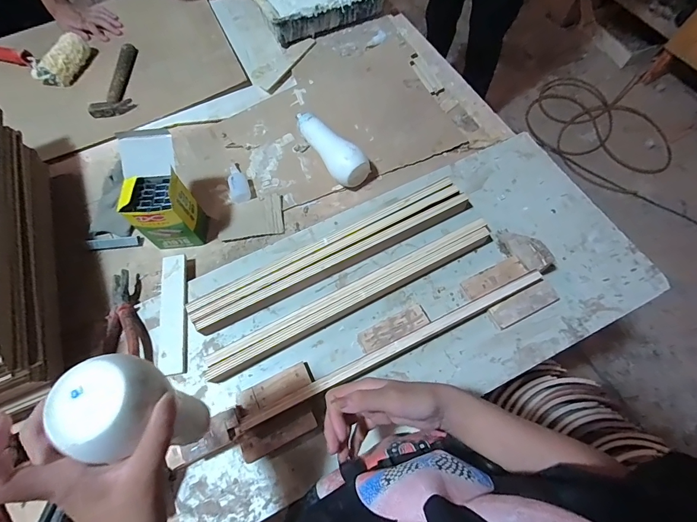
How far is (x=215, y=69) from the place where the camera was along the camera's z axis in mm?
777

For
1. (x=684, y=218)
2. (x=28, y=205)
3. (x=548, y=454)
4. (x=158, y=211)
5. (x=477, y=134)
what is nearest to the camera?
(x=548, y=454)

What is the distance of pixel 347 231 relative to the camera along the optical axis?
573mm

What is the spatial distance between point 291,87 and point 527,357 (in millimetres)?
660

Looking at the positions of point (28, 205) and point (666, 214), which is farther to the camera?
point (666, 214)

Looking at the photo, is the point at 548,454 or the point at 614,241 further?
the point at 614,241

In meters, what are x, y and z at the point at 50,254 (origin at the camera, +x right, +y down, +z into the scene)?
(-0.497, -0.011, 0.586)

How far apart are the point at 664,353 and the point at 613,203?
0.680 meters

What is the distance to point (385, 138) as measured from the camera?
27.90 inches

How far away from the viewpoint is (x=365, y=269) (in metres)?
0.575

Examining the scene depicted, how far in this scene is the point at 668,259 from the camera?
152.4cm

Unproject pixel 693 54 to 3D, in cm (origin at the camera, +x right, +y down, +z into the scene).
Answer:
(154.8, -92.8, 167.6)

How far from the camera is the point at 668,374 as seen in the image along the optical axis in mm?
1317

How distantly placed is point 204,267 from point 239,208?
12.2 cm

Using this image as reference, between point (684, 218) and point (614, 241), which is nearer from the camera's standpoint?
point (614, 241)

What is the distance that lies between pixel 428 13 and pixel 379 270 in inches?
51.93

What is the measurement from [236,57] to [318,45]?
0.612 feet

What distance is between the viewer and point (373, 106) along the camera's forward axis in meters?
0.726

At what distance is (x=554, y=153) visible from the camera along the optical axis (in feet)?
5.395

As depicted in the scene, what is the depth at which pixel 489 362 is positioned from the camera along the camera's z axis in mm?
518

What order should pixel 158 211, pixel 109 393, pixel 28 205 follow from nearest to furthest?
pixel 109 393 < pixel 158 211 < pixel 28 205

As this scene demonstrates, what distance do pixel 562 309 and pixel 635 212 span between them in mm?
1459

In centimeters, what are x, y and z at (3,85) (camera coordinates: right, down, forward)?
(-77.2, -39.4, 78.2)
